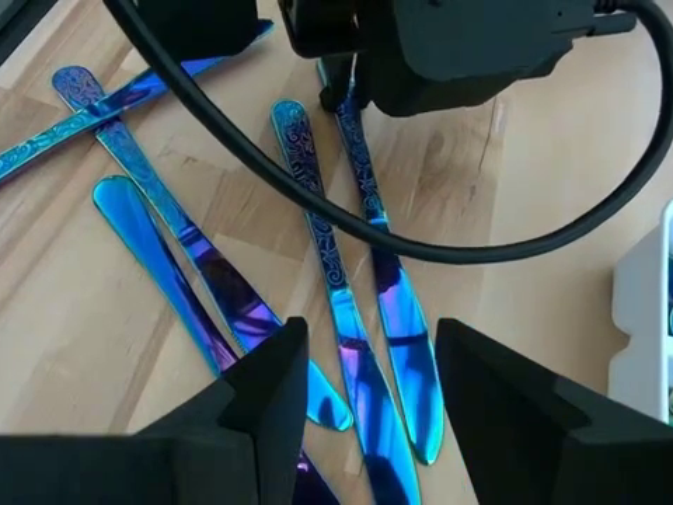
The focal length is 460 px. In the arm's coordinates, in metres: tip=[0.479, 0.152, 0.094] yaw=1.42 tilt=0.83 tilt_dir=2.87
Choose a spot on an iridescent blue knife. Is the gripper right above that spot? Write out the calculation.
Iridescent blue knife: pixel (380, 435)
Where the gripper would land: (323, 397)
Error right in the picture ≈ 0.024 m
Error up in the picture ≈ -0.014 m
Picture right, in the arm's axes = (cos(yaw), sin(yaw)) = (cos(1.42), sin(1.42)) = (0.150, 0.989)
Picture up, in the arm's axes = (-sin(yaw), cos(yaw)) = (-0.989, 0.150)
Move = error right × picture right + error up × picture up = 0.024 × (0.150, 0.989) + (-0.014) × (-0.989, 0.150) = (0.017, 0.022) m
Goal = tip + move = (0.479, 0.152) + (0.017, 0.022) = (0.496, 0.174) m
Length of the move = √(0.017² + 0.022²) = 0.028 m
Lined up (within 0.02 m)? 0.028 ≥ 0.02, so no
